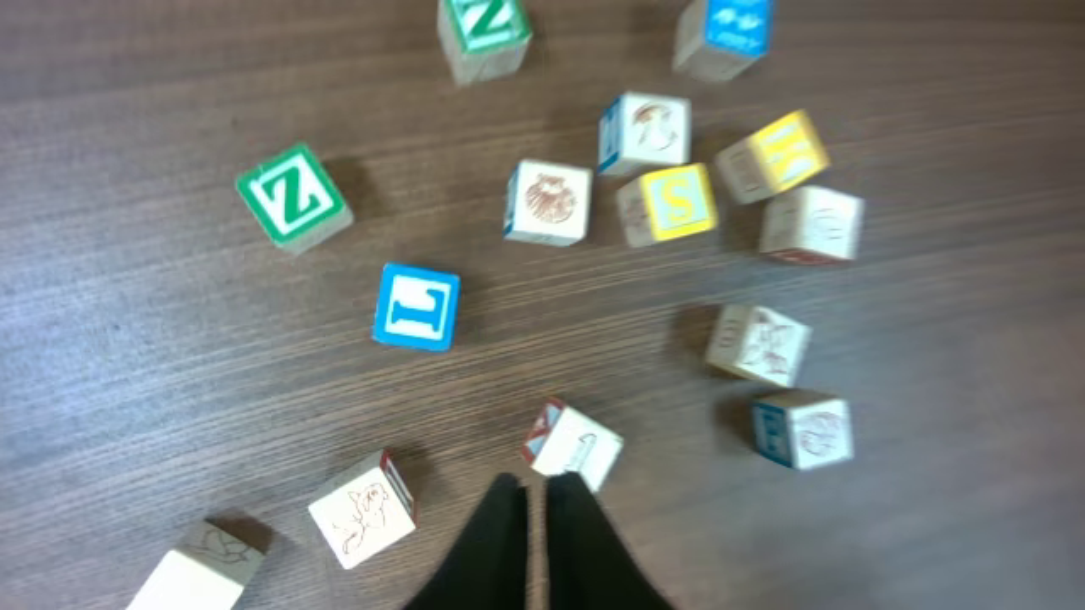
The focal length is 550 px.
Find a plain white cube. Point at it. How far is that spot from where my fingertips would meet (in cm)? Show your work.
Where the fingertips would meet: at (539, 501), depth ≈ 9.5 cm
Plain white cube: at (758, 341), depth ≈ 24.8 cm
Forward = object depth - fingertip depth = 24.8 - 9.5 = 15.3 cm
Right of the fingertips ≈ 9.7 cm
Down from the fingertips ≈ -1.8 cm
Total distance = √(forward² + right² + down²) = √(15.3² + 9.7² + (-1.8)²) = 18.2 cm
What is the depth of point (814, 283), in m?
0.29
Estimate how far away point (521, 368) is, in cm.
25.7
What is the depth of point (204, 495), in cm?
23.1
